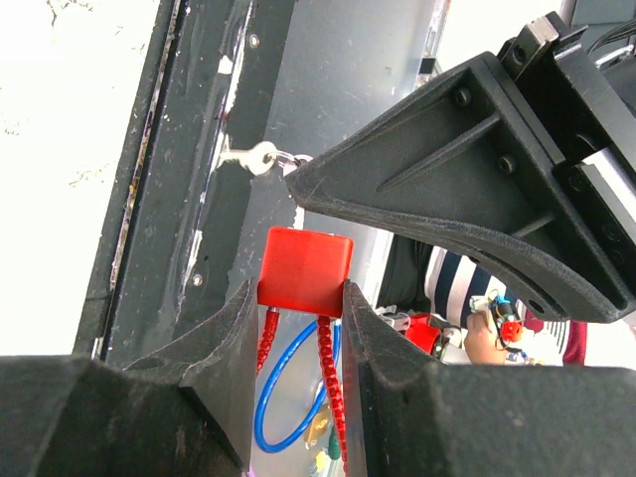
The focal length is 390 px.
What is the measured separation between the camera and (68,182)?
0.27 m

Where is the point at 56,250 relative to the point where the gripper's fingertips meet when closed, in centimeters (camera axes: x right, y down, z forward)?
(-17.9, -1.3, 12.1)

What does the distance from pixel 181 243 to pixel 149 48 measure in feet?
0.54

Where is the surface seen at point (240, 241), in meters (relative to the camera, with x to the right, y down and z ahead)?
(-0.088, -0.001, 0.428)

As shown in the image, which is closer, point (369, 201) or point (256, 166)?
point (369, 201)

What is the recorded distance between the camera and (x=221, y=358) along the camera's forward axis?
7.7cm

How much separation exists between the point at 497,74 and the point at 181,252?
1.006 ft

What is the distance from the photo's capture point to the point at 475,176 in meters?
0.14

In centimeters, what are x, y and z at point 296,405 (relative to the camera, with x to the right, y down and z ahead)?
(-3.9, 26.1, 62.2)

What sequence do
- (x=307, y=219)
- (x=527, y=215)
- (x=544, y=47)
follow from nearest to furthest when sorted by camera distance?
1. (x=544, y=47)
2. (x=527, y=215)
3. (x=307, y=219)

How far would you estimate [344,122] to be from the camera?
0.56 metres

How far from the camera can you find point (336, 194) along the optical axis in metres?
0.15

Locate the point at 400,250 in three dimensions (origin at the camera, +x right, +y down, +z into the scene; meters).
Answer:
(0.209, 0.020, 1.015)

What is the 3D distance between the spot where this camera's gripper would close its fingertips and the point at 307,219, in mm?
388

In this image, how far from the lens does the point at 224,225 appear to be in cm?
40.1

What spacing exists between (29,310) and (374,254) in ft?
1.93

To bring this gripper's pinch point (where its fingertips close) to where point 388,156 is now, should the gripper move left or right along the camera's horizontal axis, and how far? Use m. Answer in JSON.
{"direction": "right", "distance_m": 0.032}

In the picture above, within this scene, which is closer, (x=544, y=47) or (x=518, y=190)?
(x=544, y=47)

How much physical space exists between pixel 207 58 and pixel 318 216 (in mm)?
266

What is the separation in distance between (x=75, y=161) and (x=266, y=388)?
369 mm

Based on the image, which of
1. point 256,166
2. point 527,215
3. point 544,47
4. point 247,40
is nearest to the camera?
point 544,47

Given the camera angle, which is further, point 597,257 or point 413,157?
point 413,157

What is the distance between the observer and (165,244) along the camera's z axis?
13.70 inches

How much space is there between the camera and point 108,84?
0.28 metres

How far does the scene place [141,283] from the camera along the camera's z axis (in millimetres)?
336

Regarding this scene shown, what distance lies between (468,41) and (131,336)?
1.03m

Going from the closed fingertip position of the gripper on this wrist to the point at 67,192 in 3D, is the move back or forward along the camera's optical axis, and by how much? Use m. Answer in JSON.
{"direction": "forward", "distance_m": 0.119}
